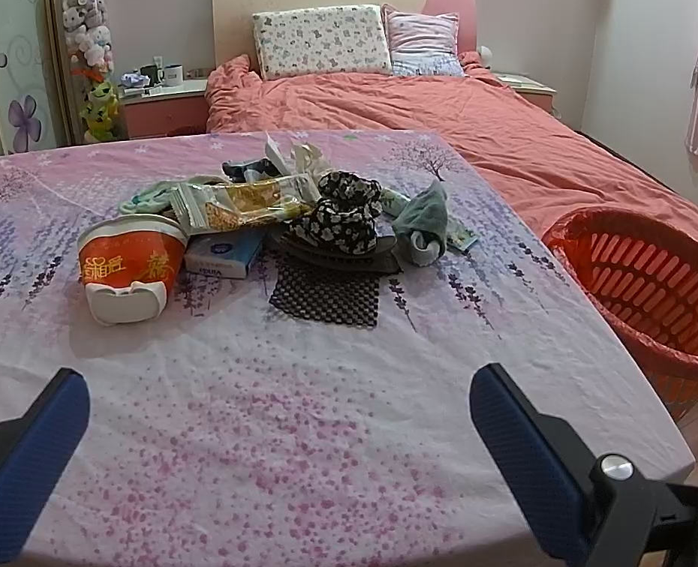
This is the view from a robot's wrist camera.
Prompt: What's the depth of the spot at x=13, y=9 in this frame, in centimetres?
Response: 134 centimetres

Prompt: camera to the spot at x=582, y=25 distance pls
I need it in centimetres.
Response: 256 centimetres

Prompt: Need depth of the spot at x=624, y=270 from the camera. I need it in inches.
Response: 22 inches

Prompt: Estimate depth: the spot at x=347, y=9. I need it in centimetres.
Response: 205 centimetres

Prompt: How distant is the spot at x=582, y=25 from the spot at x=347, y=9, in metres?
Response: 1.78 metres

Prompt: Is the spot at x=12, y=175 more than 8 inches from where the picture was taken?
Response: yes

